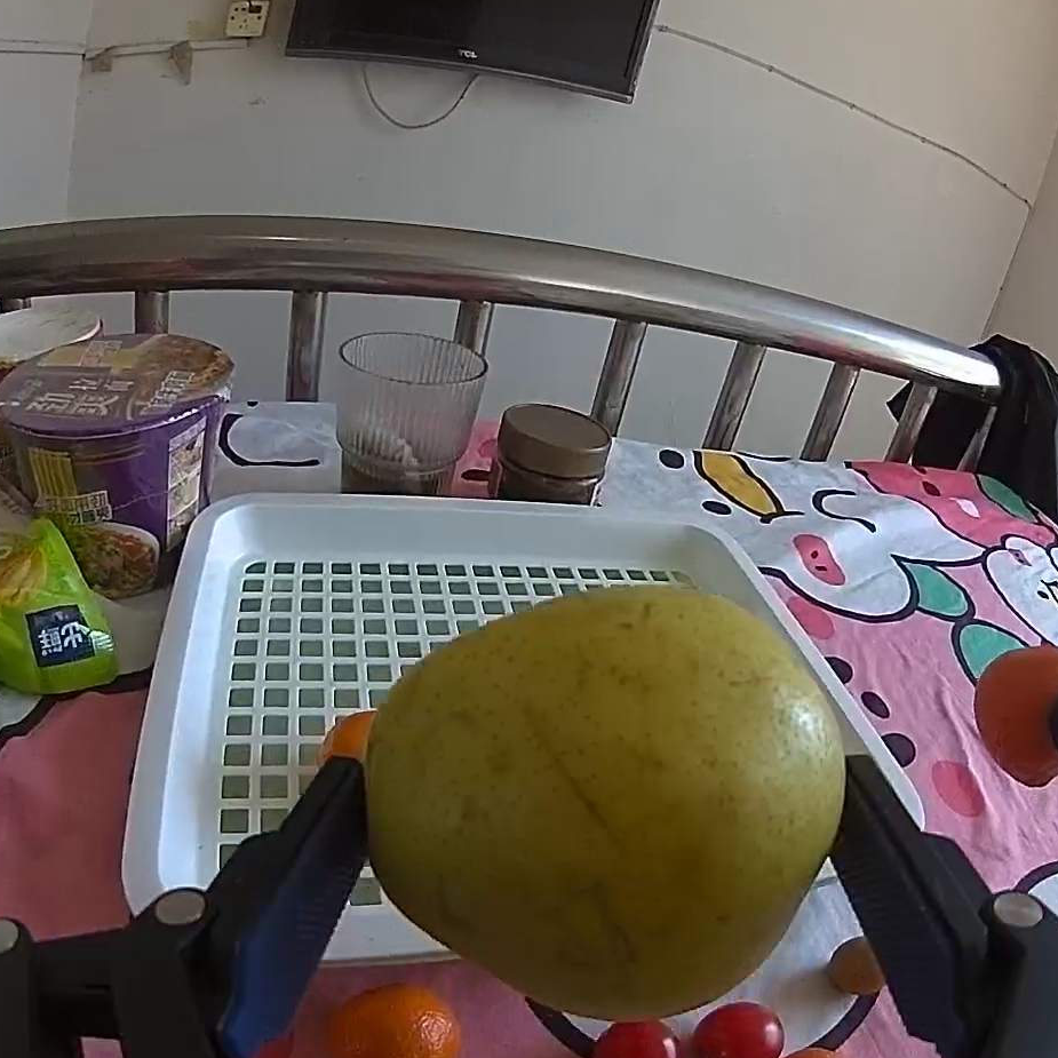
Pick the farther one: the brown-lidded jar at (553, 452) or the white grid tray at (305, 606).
brown-lidded jar

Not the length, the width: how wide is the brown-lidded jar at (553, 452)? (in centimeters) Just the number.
6.8

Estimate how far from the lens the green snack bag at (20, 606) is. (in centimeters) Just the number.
21.7

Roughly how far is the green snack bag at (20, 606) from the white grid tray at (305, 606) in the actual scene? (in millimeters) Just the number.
144

